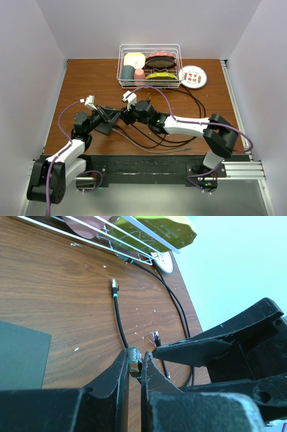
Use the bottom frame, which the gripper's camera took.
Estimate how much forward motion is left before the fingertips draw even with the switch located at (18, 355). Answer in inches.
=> roughly 0.6 inches
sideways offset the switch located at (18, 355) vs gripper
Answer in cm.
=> left by 12.2 centimetres
